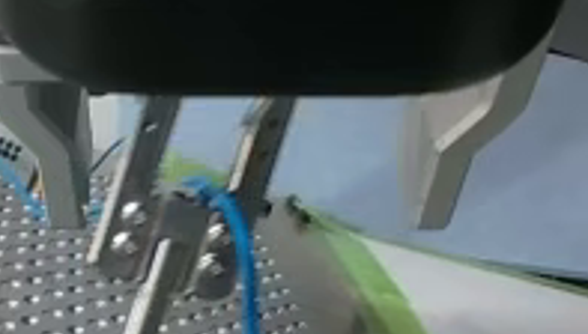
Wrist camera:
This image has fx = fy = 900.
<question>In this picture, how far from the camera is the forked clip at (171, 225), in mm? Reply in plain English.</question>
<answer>The depth of the forked clip at (171, 225) is 189 millimetres.</answer>
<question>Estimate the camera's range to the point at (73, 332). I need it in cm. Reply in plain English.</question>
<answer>The point at (73, 332) lies at roughly 38.4 centimetres from the camera.</answer>
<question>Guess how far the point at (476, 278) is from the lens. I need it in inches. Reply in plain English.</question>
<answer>Measured from the camera, the point at (476, 278) is 26.8 inches away.</answer>
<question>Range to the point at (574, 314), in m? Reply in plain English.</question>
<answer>The camera is separated from the point at (574, 314) by 0.691 metres.</answer>
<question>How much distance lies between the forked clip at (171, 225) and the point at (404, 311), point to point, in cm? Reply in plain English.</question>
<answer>The segment joining the forked clip at (171, 225) and the point at (404, 311) has a length of 37.7 centimetres.</answer>
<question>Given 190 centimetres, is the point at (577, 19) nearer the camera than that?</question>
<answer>Yes.</answer>
